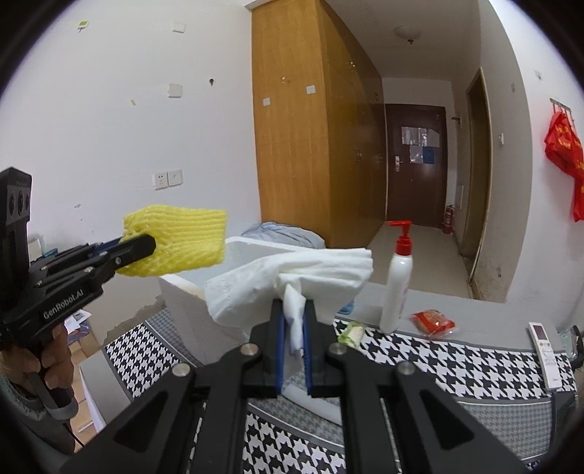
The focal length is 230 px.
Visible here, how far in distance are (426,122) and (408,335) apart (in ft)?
12.243

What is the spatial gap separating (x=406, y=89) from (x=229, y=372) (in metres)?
4.137

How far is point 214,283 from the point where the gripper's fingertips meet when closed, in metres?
0.052

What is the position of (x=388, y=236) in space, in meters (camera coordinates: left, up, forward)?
(-1.359, 0.166, 2.949)

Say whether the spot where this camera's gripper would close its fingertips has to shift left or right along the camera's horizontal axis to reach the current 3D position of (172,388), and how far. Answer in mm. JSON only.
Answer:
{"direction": "left", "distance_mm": 40}

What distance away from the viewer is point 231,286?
0.126 metres

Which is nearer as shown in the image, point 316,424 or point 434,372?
point 316,424

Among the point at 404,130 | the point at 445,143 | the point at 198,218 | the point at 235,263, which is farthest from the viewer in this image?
the point at 404,130

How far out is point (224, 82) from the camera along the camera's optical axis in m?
1.157

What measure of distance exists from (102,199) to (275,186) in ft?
3.850

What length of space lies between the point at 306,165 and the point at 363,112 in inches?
45.33

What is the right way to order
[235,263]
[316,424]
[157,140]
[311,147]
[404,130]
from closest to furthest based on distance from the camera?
[316,424], [235,263], [157,140], [311,147], [404,130]

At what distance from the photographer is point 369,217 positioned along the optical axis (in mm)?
2489

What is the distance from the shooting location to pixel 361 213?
2.153 metres

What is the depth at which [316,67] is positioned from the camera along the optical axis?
1.094 metres

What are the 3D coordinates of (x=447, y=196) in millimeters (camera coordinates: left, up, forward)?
(-2517, 837, 2922)

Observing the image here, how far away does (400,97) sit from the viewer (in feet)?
8.982

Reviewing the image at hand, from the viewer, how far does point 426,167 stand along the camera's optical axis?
9.743 ft

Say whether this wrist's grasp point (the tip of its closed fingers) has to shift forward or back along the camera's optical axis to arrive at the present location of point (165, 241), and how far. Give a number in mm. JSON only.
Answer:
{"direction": "forward", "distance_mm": 37}

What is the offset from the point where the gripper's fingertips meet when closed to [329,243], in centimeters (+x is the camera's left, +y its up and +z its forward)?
(-26.2, 6.8, 142.4)

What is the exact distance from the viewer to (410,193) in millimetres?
3267

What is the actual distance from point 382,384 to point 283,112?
5.314 ft

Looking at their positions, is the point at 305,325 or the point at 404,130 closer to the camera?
the point at 305,325

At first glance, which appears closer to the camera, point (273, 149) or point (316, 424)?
point (316, 424)

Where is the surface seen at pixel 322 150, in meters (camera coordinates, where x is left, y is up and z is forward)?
(-0.191, 0.621, 1.321)

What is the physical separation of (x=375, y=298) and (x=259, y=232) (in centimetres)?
125.1

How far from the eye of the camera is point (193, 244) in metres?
0.172
